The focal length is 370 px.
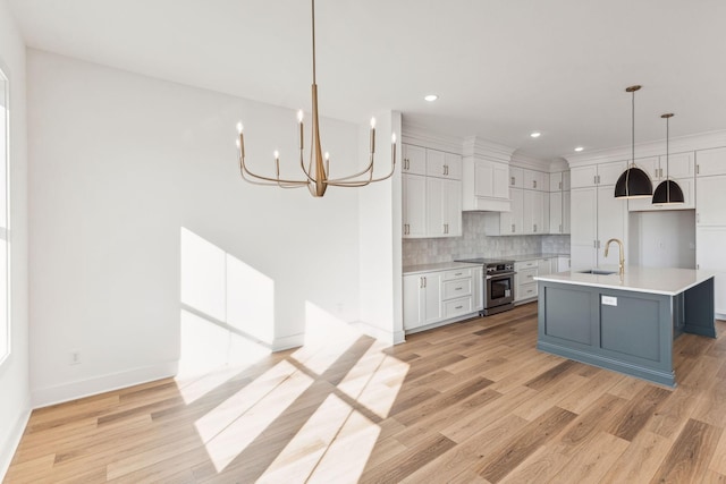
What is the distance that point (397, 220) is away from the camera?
14.4 ft

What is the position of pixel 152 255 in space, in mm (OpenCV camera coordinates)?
(-1899, 123, 3299)

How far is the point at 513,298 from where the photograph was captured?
612 cm

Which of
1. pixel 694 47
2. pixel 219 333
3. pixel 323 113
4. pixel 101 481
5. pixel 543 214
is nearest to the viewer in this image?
pixel 101 481

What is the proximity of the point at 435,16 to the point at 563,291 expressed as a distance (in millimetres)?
2995

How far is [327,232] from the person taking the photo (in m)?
4.46

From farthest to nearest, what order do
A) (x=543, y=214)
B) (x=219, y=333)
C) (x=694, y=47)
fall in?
(x=543, y=214) → (x=219, y=333) → (x=694, y=47)

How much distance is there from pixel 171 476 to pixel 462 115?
4297 mm

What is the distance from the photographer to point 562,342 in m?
3.91

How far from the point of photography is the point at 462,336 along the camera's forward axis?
4668 millimetres

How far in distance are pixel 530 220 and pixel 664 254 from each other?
7.05 ft

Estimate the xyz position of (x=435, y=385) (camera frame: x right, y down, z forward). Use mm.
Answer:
(630, 1259, 3195)

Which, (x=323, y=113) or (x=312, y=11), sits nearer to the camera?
(x=312, y=11)

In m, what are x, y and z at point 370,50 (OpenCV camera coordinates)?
(0.06, -1.49, 2.84)

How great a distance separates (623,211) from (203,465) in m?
6.83

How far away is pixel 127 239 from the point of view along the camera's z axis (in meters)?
3.18

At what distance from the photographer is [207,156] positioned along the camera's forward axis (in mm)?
3576

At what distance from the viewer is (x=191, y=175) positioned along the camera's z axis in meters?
3.49

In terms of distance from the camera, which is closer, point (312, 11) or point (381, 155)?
point (312, 11)

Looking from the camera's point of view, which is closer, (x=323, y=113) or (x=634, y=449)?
(x=634, y=449)

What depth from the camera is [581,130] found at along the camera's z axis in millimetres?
5055

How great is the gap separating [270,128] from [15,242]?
237cm

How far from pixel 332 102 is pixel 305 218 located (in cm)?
132
